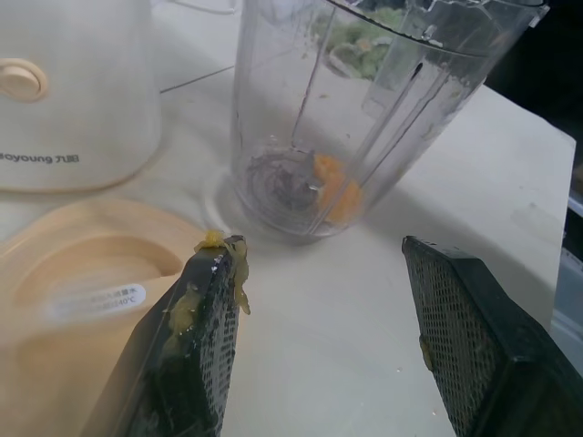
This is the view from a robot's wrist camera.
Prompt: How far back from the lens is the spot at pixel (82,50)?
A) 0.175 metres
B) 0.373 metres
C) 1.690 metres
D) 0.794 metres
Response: A

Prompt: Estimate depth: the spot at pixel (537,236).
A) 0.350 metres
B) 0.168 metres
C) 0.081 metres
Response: A

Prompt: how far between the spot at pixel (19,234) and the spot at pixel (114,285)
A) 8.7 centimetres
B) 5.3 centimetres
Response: B

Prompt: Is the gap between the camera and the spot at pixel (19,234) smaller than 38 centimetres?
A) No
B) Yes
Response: B

